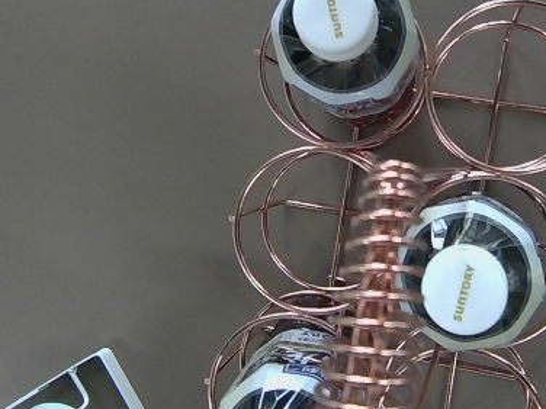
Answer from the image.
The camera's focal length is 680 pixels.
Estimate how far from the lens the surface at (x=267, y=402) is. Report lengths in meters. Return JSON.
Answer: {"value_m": 0.284}
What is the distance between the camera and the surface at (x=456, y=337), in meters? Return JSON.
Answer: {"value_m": 0.268}
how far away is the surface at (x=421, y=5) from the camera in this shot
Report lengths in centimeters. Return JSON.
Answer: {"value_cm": 43.4}
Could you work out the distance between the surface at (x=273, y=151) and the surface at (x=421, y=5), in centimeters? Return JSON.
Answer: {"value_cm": 14.1}
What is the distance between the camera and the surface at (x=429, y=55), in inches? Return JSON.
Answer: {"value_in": 17.1}
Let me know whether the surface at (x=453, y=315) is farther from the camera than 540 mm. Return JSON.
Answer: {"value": false}
